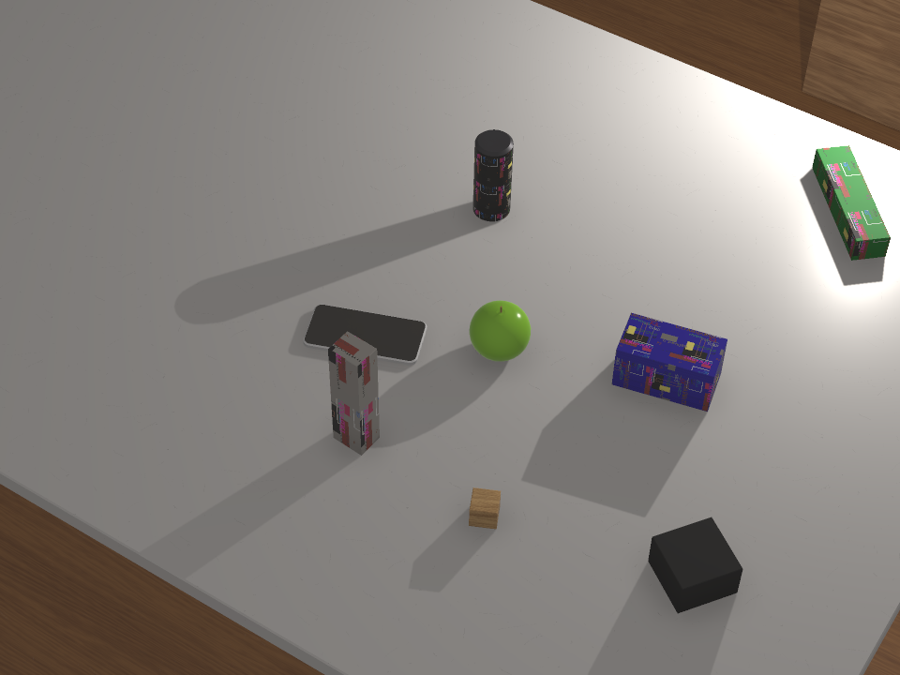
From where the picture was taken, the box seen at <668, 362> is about 7.5ft away.
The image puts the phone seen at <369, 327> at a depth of 7.8ft.
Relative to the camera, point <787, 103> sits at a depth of 13.2ft.
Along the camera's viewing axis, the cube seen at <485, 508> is 7.1ft out.
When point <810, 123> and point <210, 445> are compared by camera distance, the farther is point <810, 123>.
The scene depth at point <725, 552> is 6.9ft.
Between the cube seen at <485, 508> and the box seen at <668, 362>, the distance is 1.0ft.
